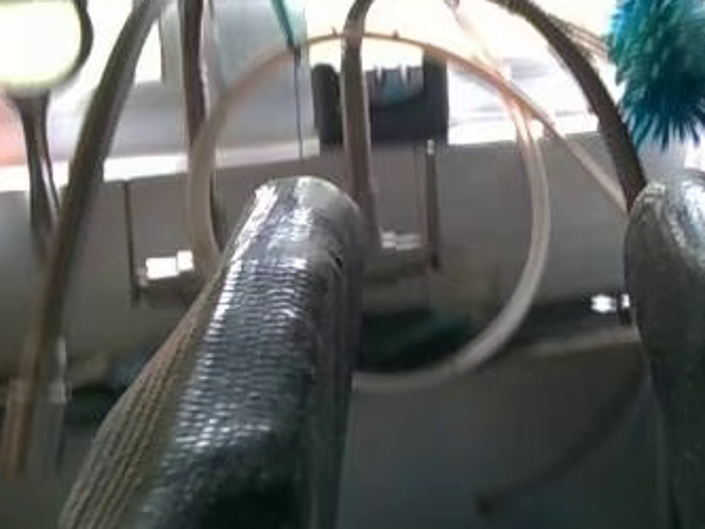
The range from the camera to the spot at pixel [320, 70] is 509 millimetres.
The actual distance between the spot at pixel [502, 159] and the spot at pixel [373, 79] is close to 103 millimetres.
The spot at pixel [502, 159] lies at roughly 561 millimetres from the camera.
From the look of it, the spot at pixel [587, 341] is 554 millimetres from the camera.
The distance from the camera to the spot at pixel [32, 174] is 531 millimetres.
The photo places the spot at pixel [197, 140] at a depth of 493 millimetres.
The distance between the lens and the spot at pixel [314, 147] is 546 millimetres.
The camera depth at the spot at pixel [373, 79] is 550 millimetres.
